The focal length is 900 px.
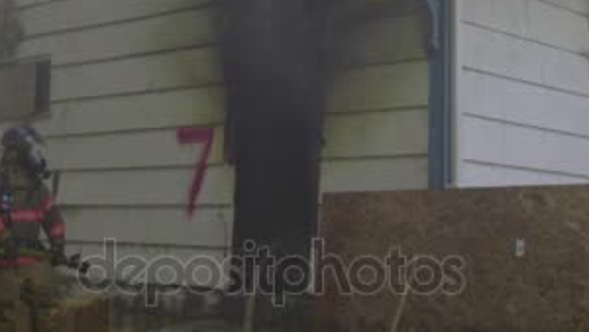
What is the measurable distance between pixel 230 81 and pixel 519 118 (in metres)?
2.36

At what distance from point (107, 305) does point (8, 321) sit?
1.49 m

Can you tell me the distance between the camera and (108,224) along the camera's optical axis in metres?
8.59

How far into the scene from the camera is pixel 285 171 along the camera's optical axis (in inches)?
280

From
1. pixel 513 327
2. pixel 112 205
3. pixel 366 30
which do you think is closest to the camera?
pixel 513 327

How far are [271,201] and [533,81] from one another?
2.37 m

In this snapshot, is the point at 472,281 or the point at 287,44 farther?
the point at 287,44

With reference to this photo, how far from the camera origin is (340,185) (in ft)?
22.7

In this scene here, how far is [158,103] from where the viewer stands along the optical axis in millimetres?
8195

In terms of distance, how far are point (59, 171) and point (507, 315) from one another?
16.6ft

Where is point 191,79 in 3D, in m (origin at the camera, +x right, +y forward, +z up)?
(-0.90, 7.88, 0.76)

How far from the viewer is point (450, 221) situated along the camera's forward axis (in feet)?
19.8

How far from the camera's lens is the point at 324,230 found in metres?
6.52

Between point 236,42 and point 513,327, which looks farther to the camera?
point 236,42

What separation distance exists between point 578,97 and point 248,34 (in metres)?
2.97

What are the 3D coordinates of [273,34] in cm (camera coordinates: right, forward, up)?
(-16, 711, 104)

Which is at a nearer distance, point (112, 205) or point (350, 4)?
point (350, 4)

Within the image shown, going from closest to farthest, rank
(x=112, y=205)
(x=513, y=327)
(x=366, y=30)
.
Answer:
(x=513, y=327), (x=366, y=30), (x=112, y=205)

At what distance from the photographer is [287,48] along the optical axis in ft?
23.1

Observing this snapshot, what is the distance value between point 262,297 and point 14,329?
74.8 inches

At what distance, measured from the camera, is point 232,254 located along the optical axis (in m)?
7.42

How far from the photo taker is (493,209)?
5913 millimetres

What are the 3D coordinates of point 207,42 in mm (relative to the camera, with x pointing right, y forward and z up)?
(-752, 7734, 1064)
